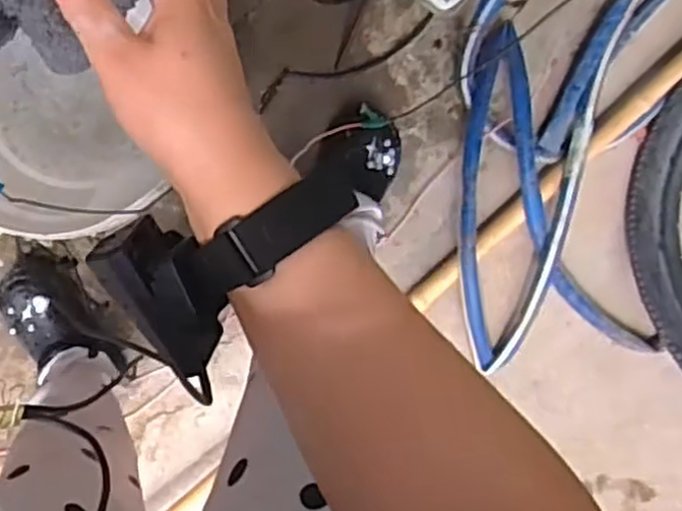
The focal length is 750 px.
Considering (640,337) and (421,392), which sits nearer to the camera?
(421,392)

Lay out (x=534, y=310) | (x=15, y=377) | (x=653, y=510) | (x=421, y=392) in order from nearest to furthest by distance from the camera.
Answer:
(x=421, y=392), (x=15, y=377), (x=534, y=310), (x=653, y=510)

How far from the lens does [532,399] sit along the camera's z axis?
1282 mm

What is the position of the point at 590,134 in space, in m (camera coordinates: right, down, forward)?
(0.354, -0.183, 1.199)

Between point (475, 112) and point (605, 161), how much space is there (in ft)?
0.88

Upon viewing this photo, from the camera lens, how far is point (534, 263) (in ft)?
4.02

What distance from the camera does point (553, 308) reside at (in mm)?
1258

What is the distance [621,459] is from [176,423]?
0.70 meters

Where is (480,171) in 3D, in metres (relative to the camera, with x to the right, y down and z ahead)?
(0.203, -0.132, 1.217)

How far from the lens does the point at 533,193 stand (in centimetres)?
119.4

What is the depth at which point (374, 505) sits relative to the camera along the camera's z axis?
0.30 meters

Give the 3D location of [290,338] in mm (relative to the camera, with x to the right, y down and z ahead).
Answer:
(-21, 32, 301)

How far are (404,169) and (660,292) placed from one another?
405 mm

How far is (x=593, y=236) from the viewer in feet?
4.38

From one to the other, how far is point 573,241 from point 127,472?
866 mm

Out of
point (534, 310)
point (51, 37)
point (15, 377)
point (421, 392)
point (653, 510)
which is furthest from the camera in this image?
point (653, 510)

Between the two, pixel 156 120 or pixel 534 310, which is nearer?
pixel 156 120

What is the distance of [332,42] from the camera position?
1105 millimetres

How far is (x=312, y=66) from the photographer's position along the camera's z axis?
3.610 ft

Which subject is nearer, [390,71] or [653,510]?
[390,71]

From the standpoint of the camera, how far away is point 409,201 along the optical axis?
1.19 m

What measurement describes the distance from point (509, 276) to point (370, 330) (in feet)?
3.20

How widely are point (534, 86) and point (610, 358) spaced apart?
1.452 feet
